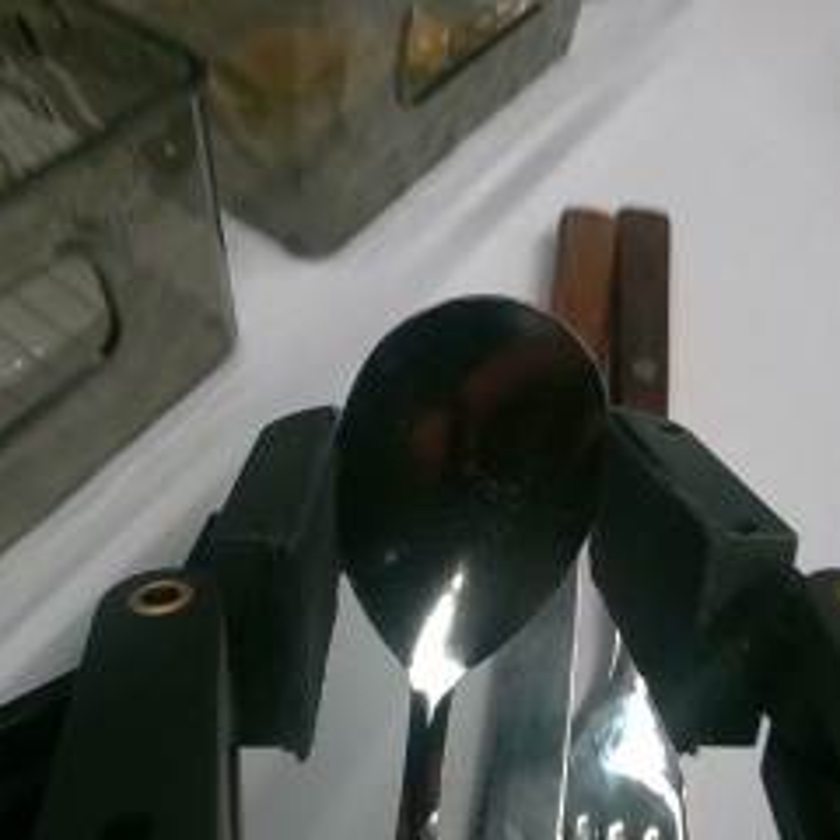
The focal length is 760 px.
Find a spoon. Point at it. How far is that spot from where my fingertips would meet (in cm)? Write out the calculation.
Where the fingertips would meet: at (463, 469), depth ≈ 11.4 cm
Spoon: at (474, 414), depth ≈ 9.4 cm
Ahead = object depth − fingertip depth = 9.4 − 11.4 = -2.0 cm
Right of the fingertips ≈ 0.0 cm
Down from the fingertips ≈ -0.8 cm
Straight-line distance = √(ahead² + right² + down²) = √((-2.0)² + 0.0² + (-0.8)²) = 2.2 cm
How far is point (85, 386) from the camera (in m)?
0.155
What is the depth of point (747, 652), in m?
0.073
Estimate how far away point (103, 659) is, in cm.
6.0
